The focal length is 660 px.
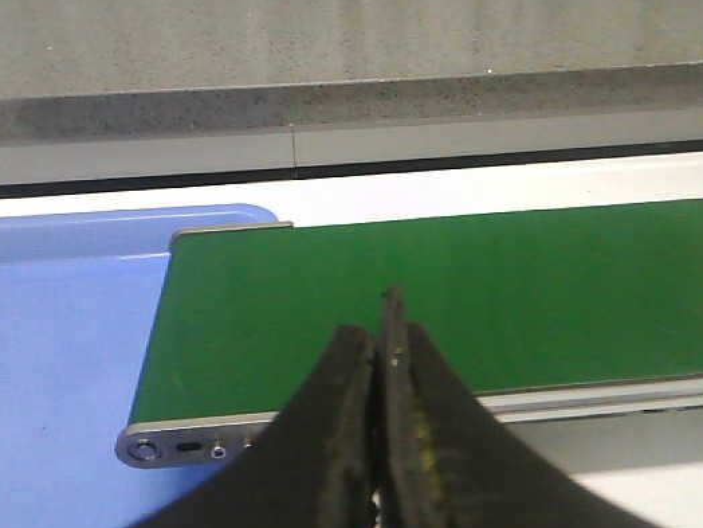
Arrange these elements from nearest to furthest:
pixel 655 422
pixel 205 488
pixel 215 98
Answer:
pixel 205 488 < pixel 655 422 < pixel 215 98

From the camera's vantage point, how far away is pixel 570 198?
22.38 inches

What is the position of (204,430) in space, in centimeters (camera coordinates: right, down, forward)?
(-6.8, 7.6, 31.5)

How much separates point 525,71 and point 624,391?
1.075 ft

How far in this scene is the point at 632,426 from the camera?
0.39 meters

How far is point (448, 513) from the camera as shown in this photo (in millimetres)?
65

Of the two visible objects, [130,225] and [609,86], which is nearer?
[130,225]

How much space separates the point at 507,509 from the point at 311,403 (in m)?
0.03

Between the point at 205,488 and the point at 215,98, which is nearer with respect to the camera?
the point at 205,488

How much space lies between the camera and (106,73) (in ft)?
1.89

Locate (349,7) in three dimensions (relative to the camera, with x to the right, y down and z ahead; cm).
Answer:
(-0.2, -28.7, 72.0)

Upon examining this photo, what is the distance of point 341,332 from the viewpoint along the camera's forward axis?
11.3cm

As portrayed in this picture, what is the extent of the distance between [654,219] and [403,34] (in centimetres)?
33.4

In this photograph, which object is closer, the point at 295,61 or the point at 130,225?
the point at 130,225

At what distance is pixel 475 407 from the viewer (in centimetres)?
8.6

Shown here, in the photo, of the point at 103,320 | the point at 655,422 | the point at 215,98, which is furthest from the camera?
the point at 215,98

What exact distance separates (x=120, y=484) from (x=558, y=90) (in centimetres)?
45.6

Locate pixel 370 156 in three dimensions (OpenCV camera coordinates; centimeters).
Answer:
(1.8, -10.1, 61.2)

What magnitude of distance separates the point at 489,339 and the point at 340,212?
0.812 ft

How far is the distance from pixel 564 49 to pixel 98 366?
474 mm

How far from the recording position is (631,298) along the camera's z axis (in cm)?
37.0

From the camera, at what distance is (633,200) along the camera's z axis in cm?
56.1

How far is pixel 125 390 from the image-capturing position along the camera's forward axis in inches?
16.44
